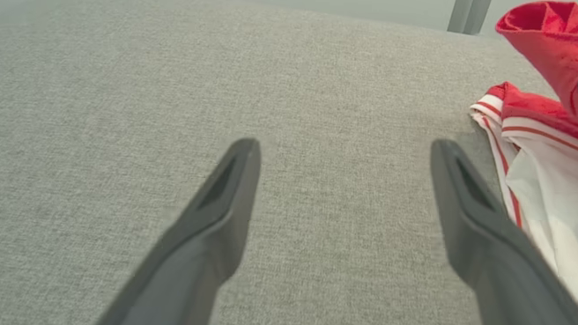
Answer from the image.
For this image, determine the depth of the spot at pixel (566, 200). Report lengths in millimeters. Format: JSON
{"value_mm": 231}

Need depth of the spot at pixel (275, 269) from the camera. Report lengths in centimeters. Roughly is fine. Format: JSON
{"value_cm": 22}

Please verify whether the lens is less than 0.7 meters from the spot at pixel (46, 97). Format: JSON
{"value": true}

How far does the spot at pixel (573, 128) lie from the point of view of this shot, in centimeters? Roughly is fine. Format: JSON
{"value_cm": 25}

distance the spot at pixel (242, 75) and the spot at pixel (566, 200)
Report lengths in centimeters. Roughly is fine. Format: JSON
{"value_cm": 24}

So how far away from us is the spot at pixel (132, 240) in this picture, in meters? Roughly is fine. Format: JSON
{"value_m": 0.23}

